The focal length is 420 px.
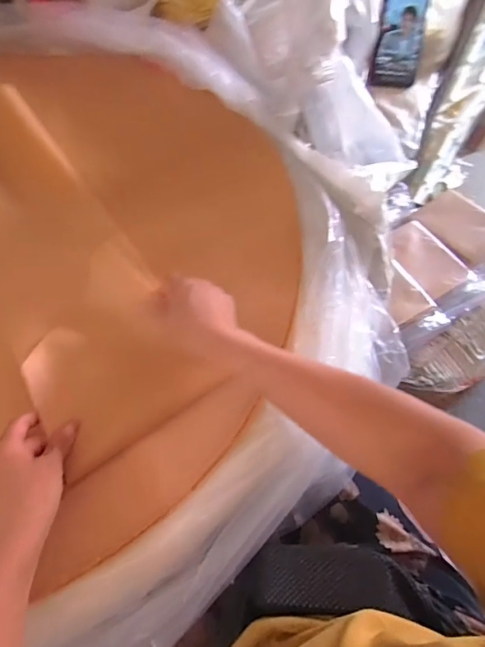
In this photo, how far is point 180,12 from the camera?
0.728 meters

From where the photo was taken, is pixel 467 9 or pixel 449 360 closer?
pixel 467 9

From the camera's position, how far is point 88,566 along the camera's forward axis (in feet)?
1.265

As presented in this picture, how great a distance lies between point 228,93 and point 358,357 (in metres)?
0.435

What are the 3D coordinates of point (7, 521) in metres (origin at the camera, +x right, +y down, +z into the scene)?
(-0.185, 0.155, 0.334)

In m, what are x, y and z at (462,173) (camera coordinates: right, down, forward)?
(0.754, -0.518, 1.463)

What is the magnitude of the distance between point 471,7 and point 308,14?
46.0cm

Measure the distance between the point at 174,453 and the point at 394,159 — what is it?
47.4 centimetres

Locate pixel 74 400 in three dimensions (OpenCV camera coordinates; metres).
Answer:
(-0.174, 0.079, 0.437)

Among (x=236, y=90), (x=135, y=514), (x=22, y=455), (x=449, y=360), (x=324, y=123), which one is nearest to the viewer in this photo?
(x=22, y=455)

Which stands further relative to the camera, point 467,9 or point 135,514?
point 467,9

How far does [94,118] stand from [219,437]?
0.534 meters

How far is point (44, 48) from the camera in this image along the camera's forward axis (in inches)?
27.95

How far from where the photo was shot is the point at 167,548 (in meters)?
0.414

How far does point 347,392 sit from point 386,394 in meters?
0.029

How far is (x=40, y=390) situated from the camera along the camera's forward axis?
16.92 inches

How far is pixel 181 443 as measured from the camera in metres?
0.443

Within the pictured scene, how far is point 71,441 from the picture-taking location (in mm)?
410

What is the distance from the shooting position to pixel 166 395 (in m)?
0.455

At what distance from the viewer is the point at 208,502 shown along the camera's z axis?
1.411ft

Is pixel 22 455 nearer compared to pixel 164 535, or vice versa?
pixel 22 455

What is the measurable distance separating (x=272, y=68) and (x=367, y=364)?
354mm

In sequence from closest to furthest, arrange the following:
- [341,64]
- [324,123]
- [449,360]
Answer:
[341,64] < [324,123] < [449,360]
